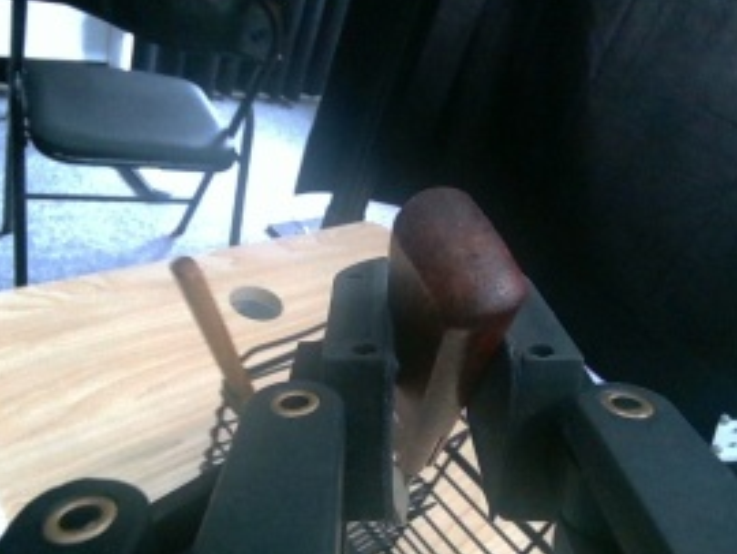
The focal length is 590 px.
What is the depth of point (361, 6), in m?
1.396
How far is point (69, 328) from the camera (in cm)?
45.5
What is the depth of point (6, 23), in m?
1.693
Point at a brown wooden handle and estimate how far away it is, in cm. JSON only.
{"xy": [457, 285], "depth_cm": 7.7}
